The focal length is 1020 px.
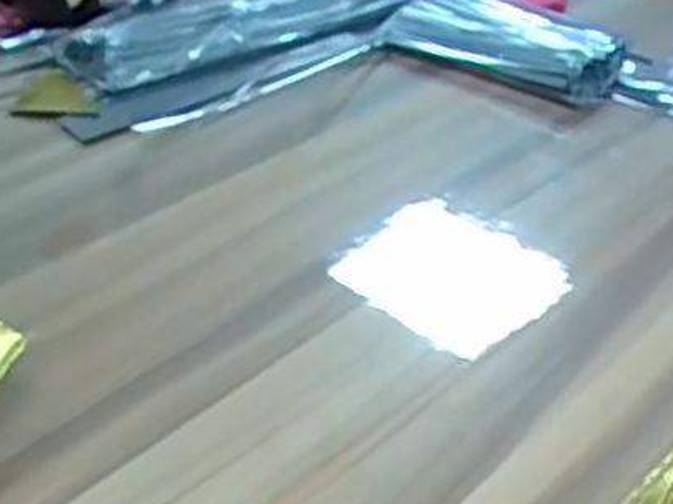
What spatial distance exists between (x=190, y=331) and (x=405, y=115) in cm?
20.1

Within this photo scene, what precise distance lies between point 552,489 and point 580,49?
0.30 m

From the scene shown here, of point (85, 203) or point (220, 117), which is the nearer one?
point (85, 203)

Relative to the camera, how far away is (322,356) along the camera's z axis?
0.40 meters

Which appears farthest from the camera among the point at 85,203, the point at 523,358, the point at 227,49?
the point at 227,49

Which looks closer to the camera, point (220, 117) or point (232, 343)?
point (232, 343)

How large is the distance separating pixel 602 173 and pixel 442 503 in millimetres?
226

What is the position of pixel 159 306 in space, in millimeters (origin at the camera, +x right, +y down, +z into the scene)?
(-71, 22, 411)

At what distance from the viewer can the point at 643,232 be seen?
0.46 metres

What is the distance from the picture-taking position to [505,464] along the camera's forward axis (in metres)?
0.35

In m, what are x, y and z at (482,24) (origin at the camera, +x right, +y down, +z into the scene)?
(0.087, -0.137, 0.608)

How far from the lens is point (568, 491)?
347mm

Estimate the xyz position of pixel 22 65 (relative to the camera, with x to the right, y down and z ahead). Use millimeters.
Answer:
(-183, -109, 600)

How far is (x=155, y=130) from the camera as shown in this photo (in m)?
0.54

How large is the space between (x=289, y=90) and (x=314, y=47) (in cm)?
4.6

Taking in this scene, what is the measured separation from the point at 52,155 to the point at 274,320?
181 mm

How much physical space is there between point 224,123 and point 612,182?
203mm

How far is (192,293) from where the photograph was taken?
0.42 m

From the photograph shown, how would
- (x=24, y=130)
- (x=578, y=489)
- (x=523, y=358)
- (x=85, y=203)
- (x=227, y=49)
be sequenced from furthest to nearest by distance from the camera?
1. (x=227, y=49)
2. (x=24, y=130)
3. (x=85, y=203)
4. (x=523, y=358)
5. (x=578, y=489)

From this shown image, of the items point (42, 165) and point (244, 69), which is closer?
point (42, 165)

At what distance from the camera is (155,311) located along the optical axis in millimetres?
410

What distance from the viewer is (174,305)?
0.41m

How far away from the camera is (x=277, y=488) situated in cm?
34.7
